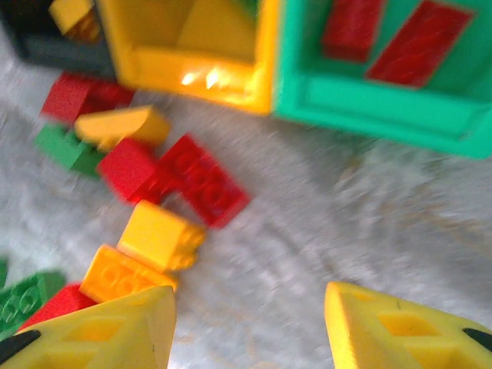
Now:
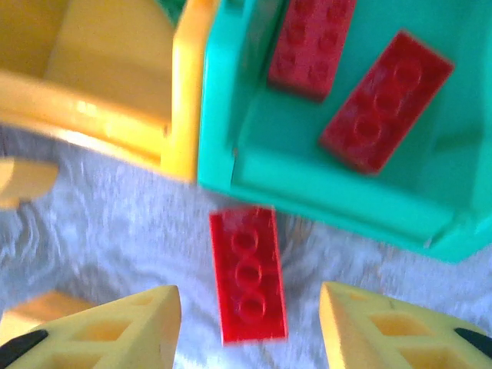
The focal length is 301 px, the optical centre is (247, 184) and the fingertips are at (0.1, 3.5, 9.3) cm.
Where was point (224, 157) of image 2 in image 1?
[293, 83]
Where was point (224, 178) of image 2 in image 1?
[292, 102]
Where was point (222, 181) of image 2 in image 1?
[291, 104]
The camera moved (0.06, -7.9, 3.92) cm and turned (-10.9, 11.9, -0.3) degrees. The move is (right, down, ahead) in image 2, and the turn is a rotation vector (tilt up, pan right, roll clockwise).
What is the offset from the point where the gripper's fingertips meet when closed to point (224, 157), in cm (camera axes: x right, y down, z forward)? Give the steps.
Same point in image 1: (293, 83)
Lens distortion: small
Without the rotation = (293, 83) rotated by (10.9, -11.9, 0.3) degrees = (232, 16)
Parallax in y = 16 - 157 = -141 px
Pixels from centre = 16 - 184 = -168 px
Depth = (focal length · move down - pixels from centre · move ahead) / parallax = (301 · (-7.9) - (-168) · 3.92) / (-141) = (-2377.9 - (-658.56)) / (-141) = -1719.34 / (-141) = 12.2 cm
Right of the camera = (x - centre x) · depth / focal length = (224 - 247) · 12.2 / 301 = -0.9 cm
Down from the camera = (y - centre y) · depth / focal length = (157 - 184) · 12.2 / 301 = -1.1 cm
Offset = (right, down, depth) - fingertips = (-0.9, -1.1, 12.2) - (0.1, 3.5, 9.3) = (-1.0, -4.6, 2.9) cm
Is that point where the fingertips would close? no
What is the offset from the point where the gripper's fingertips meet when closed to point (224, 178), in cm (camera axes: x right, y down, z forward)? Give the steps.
Same point in image 1: (292, 102)
Lens distortion: small
Without the rotation = (292, 102) rotated by (10.9, -11.9, 0.3) degrees = (231, 37)
Parallax in y = 37 - 178 = -141 px
Pixels from centre = 37 - 184 = -147 px
Depth = (focal length · move down - pixels from centre · move ahead) / parallax = (301 · (-7.9) - (-147) · 3.92) / (-141) = (-2377.9 - (-576.24)) / (-141) = -1801.66 / (-141) = 12.8 cm
Right of the camera = (x - centre x) · depth / focal length = (224 - 247) · 12.8 / 301 = -1.0 cm
Down from the camera = (y - centre y) · depth / focal length = (178 - 184) · 12.8 / 301 = -0.3 cm
Offset = (right, down, depth) - fingertips = (-1.0, -0.3, 12.8) - (0.1, 3.5, 9.3) = (-1.1, -3.8, 3.5) cm
Is that point where the fingertips would close? no
